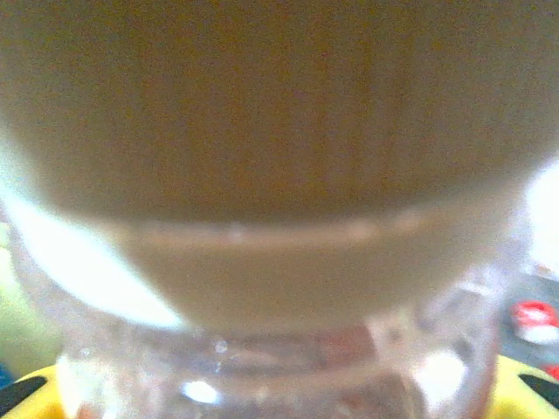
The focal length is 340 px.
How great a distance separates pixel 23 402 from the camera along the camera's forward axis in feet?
0.190

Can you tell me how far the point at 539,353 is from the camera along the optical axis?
0.593 metres

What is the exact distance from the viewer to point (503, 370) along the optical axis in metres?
0.063

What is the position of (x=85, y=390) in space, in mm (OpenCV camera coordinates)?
(-35, 33, 62)

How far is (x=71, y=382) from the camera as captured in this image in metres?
0.063

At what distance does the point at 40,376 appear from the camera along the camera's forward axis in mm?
67

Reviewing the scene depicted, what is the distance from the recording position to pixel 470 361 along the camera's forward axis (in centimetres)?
6.9

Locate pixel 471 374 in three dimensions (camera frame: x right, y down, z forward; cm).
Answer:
(3.7, 3.1, 6.5)

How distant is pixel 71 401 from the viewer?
59 millimetres

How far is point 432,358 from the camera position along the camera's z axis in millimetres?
73

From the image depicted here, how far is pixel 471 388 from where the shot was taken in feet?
0.195

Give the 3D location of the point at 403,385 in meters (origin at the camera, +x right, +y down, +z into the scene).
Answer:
(0.023, 0.031, 0.060)
